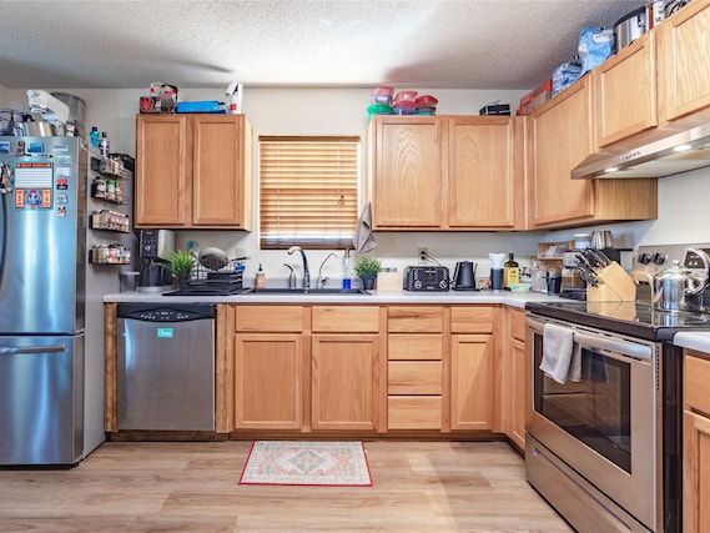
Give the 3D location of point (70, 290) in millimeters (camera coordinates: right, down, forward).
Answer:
(-1556, 130, 2159)

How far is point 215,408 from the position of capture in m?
2.49

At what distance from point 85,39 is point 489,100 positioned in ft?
9.41

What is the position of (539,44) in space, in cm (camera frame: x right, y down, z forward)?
(117, -141, 262)

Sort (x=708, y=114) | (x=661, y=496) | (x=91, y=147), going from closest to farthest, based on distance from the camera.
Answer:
(x=661, y=496), (x=708, y=114), (x=91, y=147)

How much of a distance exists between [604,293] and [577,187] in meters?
0.62

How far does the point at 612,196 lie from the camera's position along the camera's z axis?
2262mm

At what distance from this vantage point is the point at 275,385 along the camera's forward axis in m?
2.52

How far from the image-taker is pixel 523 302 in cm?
229

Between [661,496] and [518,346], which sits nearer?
[661,496]

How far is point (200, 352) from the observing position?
2472 mm

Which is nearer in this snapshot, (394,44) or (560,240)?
(394,44)

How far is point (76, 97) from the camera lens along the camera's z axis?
114 inches

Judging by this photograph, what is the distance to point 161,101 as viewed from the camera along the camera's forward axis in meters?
2.79

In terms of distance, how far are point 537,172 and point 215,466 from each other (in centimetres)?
271

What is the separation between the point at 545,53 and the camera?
2.73m

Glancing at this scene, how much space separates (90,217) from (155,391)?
111 cm

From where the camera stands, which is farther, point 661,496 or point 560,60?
point 560,60

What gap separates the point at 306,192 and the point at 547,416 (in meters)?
2.24

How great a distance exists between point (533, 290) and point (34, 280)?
3.15 m

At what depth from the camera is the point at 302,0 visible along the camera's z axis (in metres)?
2.15

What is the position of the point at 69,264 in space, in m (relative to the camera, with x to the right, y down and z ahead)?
(-1.56, -0.01, 2.15)

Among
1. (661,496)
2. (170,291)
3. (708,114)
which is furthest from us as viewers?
(170,291)
